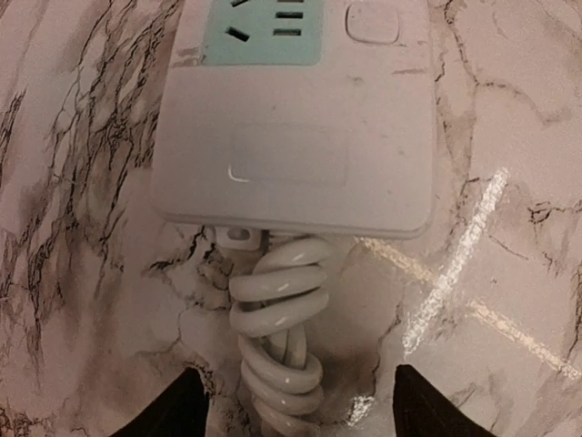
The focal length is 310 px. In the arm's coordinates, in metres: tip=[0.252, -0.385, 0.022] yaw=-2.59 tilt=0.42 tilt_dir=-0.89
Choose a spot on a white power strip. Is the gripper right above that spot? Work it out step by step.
White power strip: pixel (314, 145)
Going straight down, the gripper lands at: (299, 385)
Gap right in the picture: about 0.005 m
Gap up in the picture: about 0.073 m
Picture right, in the arm's axes = (cos(yaw), sin(yaw)) = (cos(-2.59), sin(-2.59)) = (-0.852, -0.524)
Picture up, in the arm's axes = (-sin(yaw), cos(yaw)) = (0.524, -0.852)
Move = gap right * picture right + gap up * picture up = 0.005 * (-0.852, -0.524) + 0.073 * (0.524, -0.852) = (0.034, -0.065) m
Goal = tip + move = (0.252, -0.385) + (0.034, -0.065) = (0.286, -0.450) m
Length of the move = sqrt(0.034^2 + (-0.065)^2) = 0.073 m
Lined up (within 0.02 m)? 0.073 >= 0.02, so no
